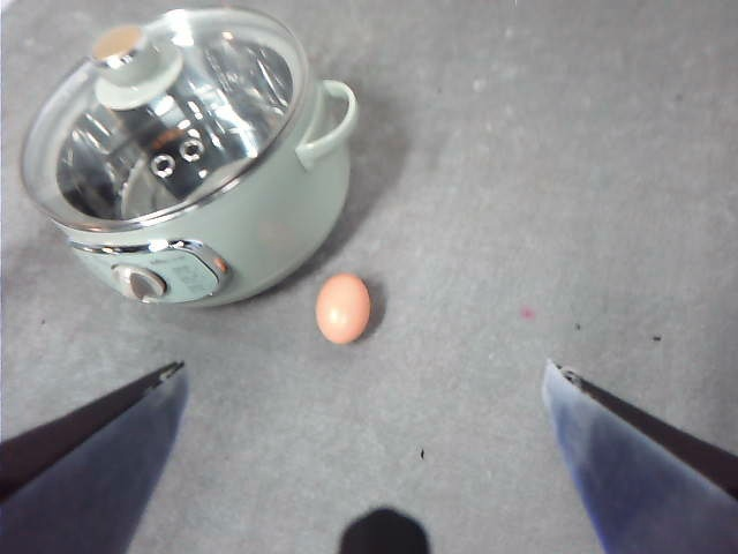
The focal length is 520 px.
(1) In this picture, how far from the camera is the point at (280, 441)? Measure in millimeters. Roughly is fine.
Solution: 392 millimetres.
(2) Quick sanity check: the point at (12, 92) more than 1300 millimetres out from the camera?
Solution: Nope.
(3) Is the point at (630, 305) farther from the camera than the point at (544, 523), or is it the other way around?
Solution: The point at (630, 305).
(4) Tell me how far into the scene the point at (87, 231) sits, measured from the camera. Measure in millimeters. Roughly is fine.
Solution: 368 millimetres.
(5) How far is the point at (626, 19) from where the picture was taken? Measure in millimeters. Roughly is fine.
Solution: 531 millimetres.
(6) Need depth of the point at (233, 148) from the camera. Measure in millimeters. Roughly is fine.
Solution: 496 millimetres.
